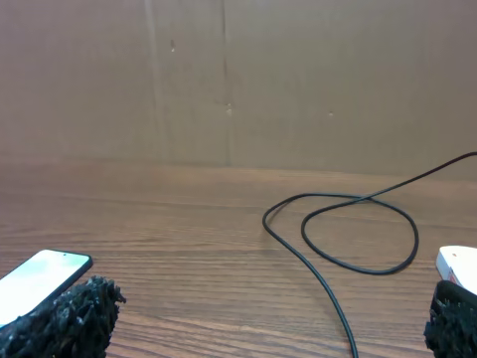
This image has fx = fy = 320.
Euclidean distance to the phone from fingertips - 37 cm
